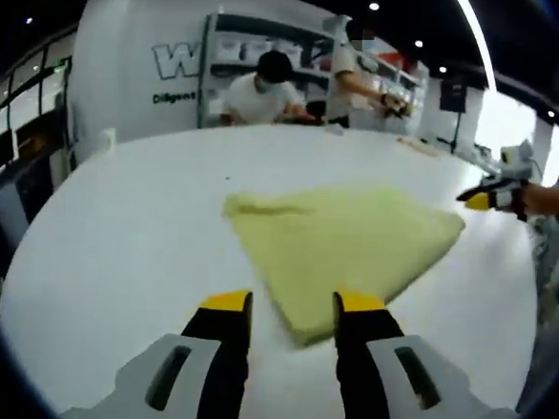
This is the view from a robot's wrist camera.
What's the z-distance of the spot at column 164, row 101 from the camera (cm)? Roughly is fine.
189 centimetres
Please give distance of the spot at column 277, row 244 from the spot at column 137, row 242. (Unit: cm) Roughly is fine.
18 centimetres
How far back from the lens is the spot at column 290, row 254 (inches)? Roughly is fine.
9 inches
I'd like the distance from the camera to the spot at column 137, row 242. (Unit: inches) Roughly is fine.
9 inches
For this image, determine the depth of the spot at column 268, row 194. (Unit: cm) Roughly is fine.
35 centimetres
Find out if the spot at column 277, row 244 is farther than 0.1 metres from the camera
Yes
